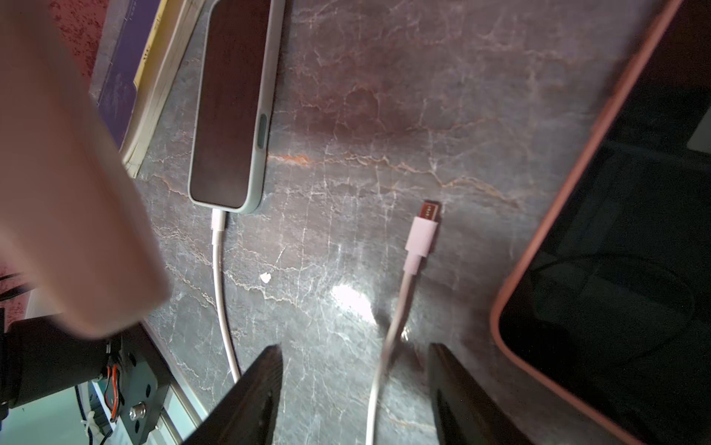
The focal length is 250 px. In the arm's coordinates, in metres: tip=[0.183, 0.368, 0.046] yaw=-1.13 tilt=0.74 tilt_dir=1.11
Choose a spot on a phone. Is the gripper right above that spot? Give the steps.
Phone: at (238, 76)
Where the gripper would land: (387, 333)
Error right in the image ≈ -0.109 m
Error up in the image ≈ 0.154 m
Image right, in the arm's axes = (cos(yaw), sin(yaw)) = (cos(-1.13), sin(-1.13)) = (0.427, -0.904)
Image up, in the arm's axes = (-sin(yaw), cos(yaw)) = (0.904, 0.427)
Move = error right * image right + error up * image up = -0.109 * (0.427, -0.904) + 0.154 * (0.904, 0.427) = (0.093, 0.164) m
Goal = tip + move = (0.183, 0.368) + (0.093, 0.164) = (0.276, 0.532) m
Length of the move = sqrt(0.093^2 + 0.164^2) = 0.189 m
Lined up (within 0.02 m)? 0.189 >= 0.02, so no
